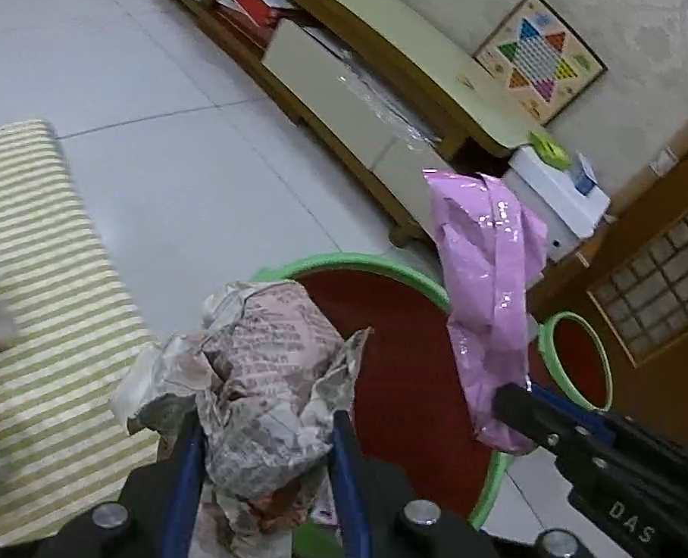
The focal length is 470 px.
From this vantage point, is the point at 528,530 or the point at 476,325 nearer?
the point at 476,325

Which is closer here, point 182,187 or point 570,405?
point 570,405

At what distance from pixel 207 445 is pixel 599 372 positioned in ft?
3.69

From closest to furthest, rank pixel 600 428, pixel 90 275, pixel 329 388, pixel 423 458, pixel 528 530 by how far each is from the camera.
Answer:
1. pixel 329 388
2. pixel 600 428
3. pixel 90 275
4. pixel 423 458
5. pixel 528 530

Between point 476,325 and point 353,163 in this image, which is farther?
point 353,163

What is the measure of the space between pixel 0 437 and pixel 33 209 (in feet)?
0.56

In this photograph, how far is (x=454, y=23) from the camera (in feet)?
4.17

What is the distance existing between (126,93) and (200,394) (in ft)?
3.97

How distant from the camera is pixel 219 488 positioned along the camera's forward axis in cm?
10.5

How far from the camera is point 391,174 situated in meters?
1.16

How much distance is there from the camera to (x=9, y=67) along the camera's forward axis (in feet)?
3.03

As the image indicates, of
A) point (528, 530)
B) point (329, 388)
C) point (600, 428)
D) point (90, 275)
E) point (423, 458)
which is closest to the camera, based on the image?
point (329, 388)

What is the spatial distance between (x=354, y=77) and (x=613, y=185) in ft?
2.55

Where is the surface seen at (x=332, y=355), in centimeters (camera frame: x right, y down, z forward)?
(-0.3, 2.0, 12.0)

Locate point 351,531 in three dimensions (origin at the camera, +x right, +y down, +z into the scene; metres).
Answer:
(0.003, 0.047, 0.079)

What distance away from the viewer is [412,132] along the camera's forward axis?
3.521ft

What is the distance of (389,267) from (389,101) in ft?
2.73

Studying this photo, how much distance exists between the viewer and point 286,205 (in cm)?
109.7

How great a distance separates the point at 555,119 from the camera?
1201mm

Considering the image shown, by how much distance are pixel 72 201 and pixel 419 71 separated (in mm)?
886

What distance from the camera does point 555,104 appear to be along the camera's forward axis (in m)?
1.16

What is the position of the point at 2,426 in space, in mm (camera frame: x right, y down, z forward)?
(-189, 82, 200)

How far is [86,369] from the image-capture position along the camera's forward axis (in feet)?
0.81
